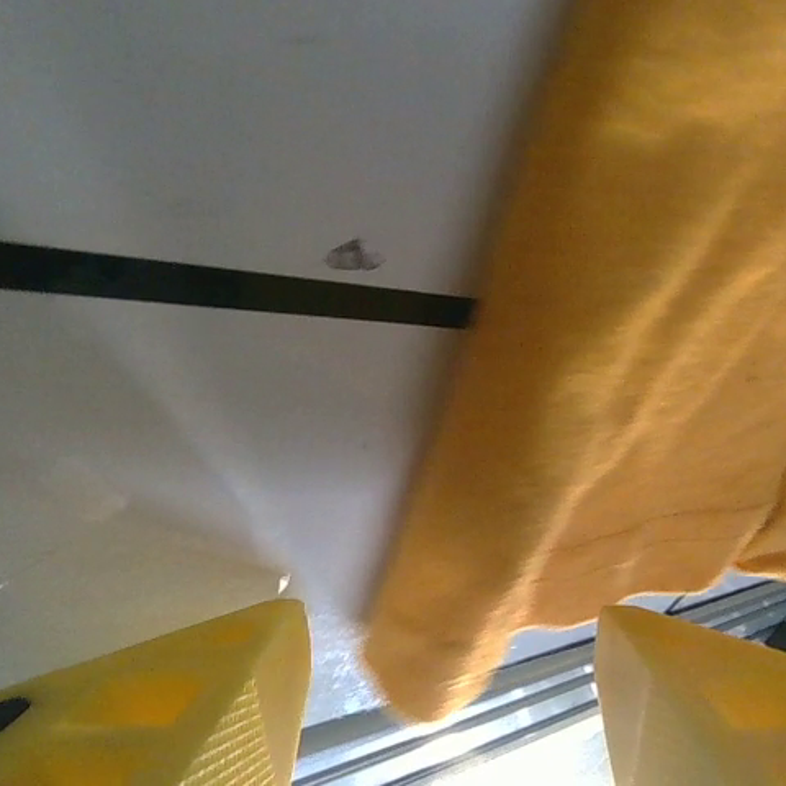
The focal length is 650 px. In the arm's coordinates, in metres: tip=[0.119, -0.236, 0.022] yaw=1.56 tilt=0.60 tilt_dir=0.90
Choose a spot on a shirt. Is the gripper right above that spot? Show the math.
Shirt: pixel (691, 361)
Spot straight below the gripper: (428, 590)
Offset right in the image: about 0.046 m
Offset up in the image: about 0.025 m
Image right, in the arm's axes = (cos(yaw), sin(yaw)) = (cos(1.56), sin(1.56)) = (0.011, 1.000)
Image up, in the arm's axes = (-sin(yaw), cos(yaw)) = (-1.000, 0.011)
Move = offset right * image right + offset up * image up = 0.046 * (0.011, 1.000) + 0.025 * (-1.000, 0.011) = (-0.024, 0.046) m
Goal = tip + move = (0.119, -0.236) + (-0.024, 0.046) = (0.095, -0.190) m
Length of the move = sqrt((-0.024)^2 + 0.046^2) = 0.052 m
Lined up (within 0.02 m)? 0.052 >= 0.02, so no
